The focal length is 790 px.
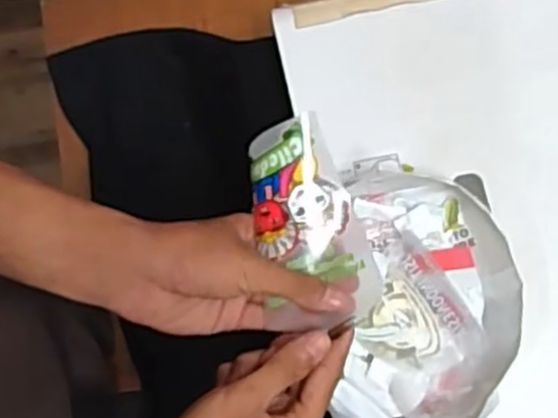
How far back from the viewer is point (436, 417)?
559 mm

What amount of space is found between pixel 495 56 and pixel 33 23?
1298 mm

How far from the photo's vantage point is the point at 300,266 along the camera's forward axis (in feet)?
1.634

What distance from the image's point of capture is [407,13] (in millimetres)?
651

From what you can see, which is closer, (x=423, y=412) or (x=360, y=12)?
(x=423, y=412)

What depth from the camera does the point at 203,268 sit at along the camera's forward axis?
0.460 metres

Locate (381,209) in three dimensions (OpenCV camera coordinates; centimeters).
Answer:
(7.9, 0.1, 60.0)

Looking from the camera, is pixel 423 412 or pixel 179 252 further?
pixel 423 412

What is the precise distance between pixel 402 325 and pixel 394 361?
0.089ft

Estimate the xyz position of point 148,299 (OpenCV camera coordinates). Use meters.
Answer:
(-0.077, 0.054, 0.468)

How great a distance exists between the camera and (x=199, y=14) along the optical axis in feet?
2.736

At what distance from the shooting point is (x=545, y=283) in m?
0.610

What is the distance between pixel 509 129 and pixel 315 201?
21.8 centimetres

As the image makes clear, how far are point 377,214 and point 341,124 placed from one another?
84mm

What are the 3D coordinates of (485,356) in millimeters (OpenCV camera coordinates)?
(153, 109, 575)

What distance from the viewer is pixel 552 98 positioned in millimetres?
632

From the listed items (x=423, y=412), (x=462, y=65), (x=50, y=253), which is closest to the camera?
(x=50, y=253)

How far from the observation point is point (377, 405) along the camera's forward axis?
0.554 metres

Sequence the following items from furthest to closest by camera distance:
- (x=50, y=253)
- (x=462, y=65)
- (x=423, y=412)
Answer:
(x=462, y=65)
(x=423, y=412)
(x=50, y=253)

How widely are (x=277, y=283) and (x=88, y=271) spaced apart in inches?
4.39

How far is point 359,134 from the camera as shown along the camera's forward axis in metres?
0.632
